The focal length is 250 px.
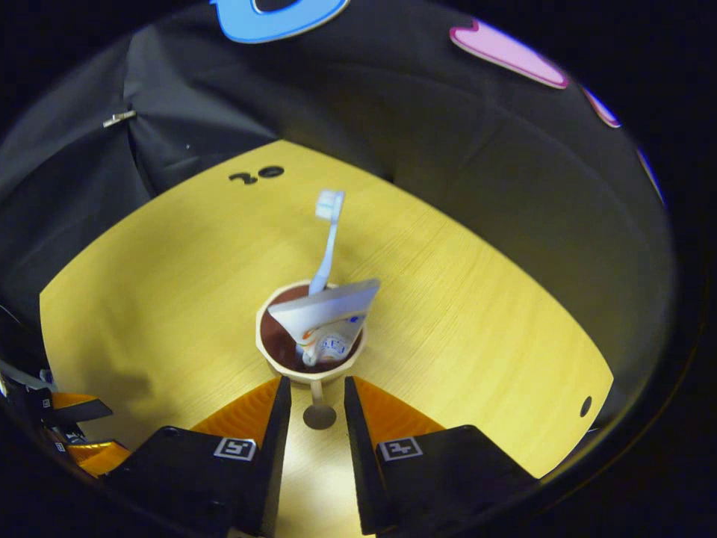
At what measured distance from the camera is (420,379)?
24.2 cm

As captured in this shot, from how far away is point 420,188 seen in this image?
38.5 cm

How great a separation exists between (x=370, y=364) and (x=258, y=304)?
15.7 cm

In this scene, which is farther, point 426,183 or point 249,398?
point 426,183

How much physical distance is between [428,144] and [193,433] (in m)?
0.387

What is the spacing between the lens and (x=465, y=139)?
0.771ft

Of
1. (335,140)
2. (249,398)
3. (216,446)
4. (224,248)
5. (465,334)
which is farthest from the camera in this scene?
(335,140)

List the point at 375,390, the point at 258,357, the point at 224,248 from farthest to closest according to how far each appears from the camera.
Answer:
the point at 224,248 > the point at 258,357 > the point at 375,390

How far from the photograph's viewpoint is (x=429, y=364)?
0.832ft

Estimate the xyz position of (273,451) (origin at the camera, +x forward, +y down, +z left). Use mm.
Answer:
(59, 76, 27)

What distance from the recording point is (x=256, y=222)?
1.175 ft

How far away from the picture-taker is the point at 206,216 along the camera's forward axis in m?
0.358

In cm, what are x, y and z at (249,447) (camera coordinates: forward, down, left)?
(5.4, 7.0, 3.4)

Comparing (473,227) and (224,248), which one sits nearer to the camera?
(224,248)

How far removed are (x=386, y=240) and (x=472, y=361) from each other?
22.7 cm

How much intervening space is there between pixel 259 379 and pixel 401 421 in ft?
0.634

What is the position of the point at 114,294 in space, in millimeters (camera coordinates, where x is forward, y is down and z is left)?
(237, 44, 395)

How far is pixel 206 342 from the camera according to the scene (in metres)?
0.234

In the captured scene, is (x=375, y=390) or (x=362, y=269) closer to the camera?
(x=375, y=390)

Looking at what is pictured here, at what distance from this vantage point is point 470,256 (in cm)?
35.5

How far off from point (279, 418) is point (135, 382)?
28.1 centimetres

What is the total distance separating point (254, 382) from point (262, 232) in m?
0.249

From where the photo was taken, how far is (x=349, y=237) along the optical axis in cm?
35.5
